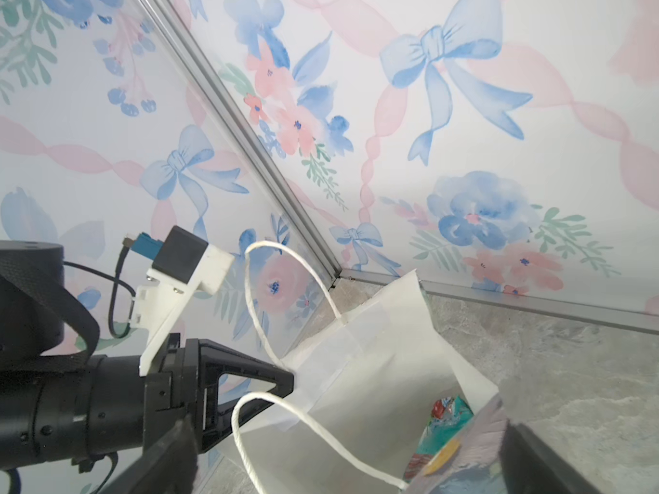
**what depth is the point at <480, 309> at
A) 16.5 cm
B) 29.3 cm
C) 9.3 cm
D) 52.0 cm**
D

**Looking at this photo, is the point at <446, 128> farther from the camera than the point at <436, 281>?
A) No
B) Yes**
A

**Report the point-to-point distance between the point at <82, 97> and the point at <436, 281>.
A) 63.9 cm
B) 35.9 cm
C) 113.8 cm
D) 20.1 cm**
A

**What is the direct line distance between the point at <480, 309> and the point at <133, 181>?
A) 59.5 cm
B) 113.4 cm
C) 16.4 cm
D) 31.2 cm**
A

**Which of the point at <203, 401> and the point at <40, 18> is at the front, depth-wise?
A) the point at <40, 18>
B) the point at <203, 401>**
B

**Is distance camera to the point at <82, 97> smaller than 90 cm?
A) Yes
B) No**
A

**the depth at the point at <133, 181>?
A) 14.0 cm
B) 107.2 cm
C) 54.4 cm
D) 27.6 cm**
C

